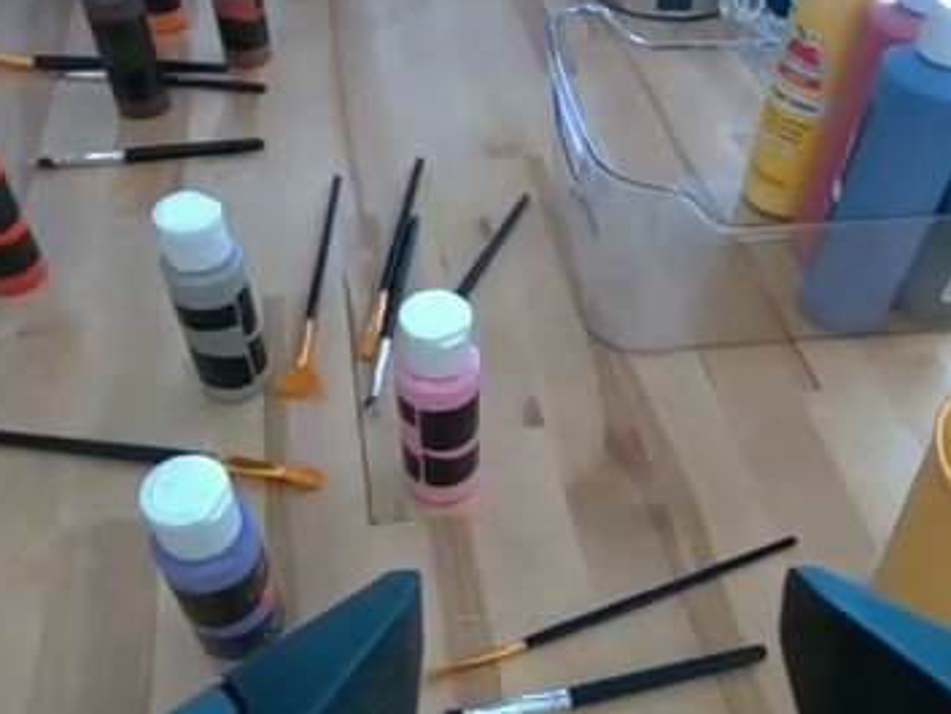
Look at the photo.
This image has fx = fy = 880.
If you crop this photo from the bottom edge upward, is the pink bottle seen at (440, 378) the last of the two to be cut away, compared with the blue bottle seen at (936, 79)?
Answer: No.
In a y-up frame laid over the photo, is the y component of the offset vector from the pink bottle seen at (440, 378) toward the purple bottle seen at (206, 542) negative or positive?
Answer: Negative.
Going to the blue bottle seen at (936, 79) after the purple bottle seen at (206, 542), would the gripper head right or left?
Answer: Right.
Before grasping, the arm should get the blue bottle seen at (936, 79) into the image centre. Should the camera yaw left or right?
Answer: Right.
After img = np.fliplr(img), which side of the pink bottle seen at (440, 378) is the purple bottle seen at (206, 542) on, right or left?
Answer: Right.
